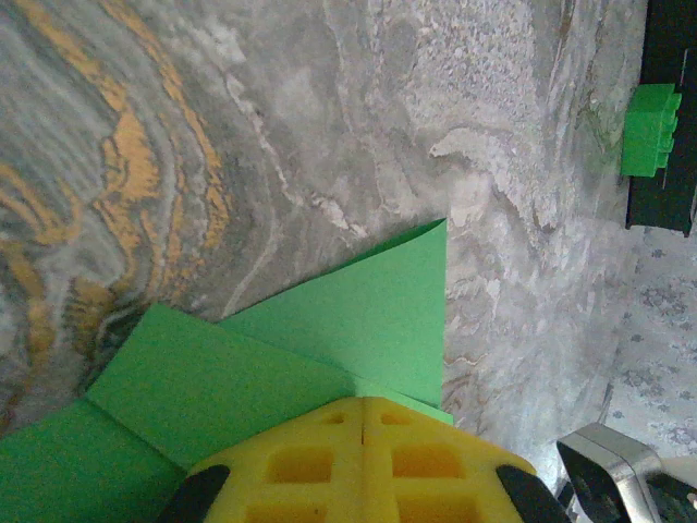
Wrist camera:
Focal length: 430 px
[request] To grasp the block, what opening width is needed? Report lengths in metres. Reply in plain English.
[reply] Measured across, the block comes to 0.028 metres.
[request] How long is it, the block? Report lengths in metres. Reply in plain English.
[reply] In the real world, the longest dimension of the block is about 0.056 metres.
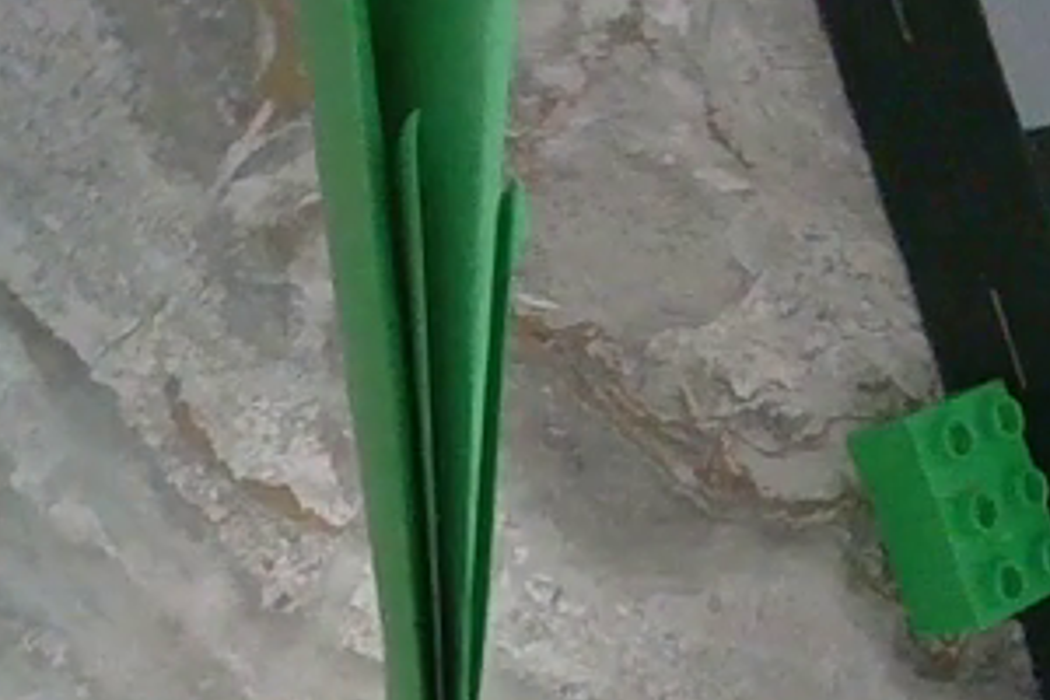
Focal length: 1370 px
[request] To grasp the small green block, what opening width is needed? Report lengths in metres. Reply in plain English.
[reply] Measured across, the small green block comes to 0.037 metres.
